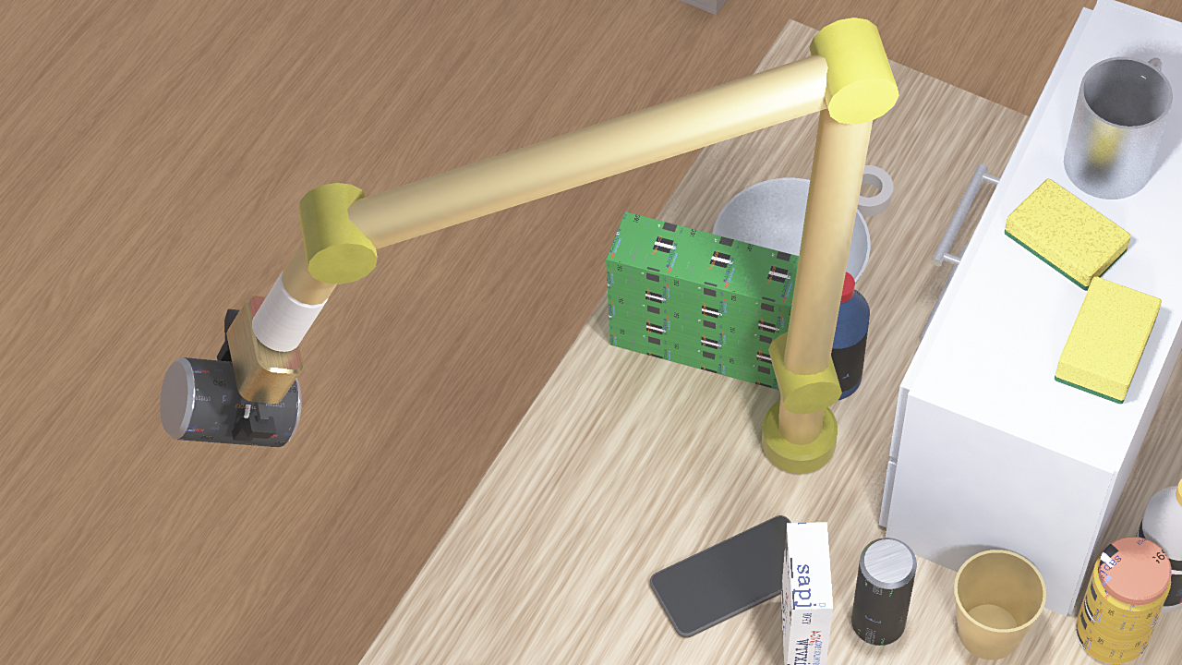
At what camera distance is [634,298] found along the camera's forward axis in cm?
234.3

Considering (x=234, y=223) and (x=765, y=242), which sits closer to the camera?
(x=765, y=242)

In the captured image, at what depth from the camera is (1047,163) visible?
86.10 inches

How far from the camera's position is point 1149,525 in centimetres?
215.3

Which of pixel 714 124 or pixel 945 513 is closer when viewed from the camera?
pixel 714 124

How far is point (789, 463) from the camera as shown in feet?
7.637

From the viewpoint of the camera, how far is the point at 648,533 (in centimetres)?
231.6

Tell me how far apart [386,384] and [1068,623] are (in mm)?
1400

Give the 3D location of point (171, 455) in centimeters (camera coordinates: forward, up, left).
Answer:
(334.8, -17.9, 61.0)

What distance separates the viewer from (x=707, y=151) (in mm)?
2569

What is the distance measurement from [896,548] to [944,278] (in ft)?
1.381

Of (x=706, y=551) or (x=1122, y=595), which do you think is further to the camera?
(x=706, y=551)

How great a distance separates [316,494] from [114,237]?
1.866ft

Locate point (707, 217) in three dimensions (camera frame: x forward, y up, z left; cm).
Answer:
(252.0, 12.6, -12.8)

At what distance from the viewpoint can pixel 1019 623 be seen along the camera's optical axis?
2236 millimetres

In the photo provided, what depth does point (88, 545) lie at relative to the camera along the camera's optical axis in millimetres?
3274

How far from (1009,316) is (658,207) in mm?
1493
